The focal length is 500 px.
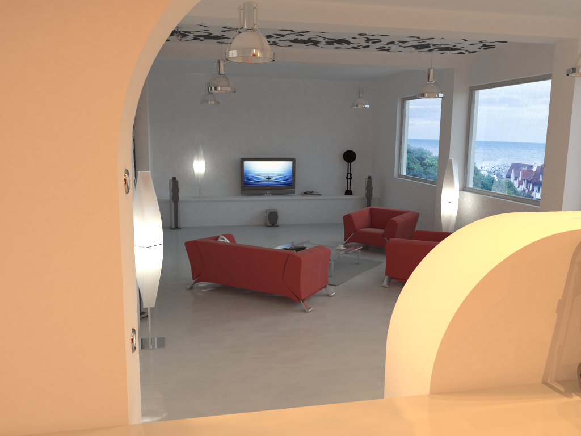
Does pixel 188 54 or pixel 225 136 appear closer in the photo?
pixel 188 54

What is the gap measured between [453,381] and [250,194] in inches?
414

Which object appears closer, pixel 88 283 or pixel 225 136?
pixel 88 283

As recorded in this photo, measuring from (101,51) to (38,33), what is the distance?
0.21 m

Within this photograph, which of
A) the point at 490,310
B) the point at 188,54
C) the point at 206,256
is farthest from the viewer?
the point at 188,54

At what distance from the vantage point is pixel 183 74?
11727mm

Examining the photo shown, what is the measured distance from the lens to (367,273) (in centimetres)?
795

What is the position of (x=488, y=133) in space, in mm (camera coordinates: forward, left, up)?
(8255, -3244, 1382)

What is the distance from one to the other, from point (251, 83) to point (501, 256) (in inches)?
418

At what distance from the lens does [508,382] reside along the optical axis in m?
2.36

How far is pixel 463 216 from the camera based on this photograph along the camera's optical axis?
8798 mm

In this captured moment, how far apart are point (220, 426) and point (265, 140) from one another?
425 inches

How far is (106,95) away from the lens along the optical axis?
180 centimetres

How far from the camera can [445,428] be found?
201 cm

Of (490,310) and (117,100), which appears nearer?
(117,100)

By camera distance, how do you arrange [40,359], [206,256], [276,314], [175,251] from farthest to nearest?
[175,251] → [206,256] → [276,314] → [40,359]

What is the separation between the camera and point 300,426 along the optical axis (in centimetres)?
201

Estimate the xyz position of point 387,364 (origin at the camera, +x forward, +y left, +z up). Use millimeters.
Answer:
(2741, -530, -799)

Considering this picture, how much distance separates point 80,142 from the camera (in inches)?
71.0

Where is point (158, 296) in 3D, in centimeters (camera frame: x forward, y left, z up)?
(673, 177, -104)

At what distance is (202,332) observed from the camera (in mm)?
5519

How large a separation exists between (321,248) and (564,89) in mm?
3573

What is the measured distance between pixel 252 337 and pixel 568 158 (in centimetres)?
435
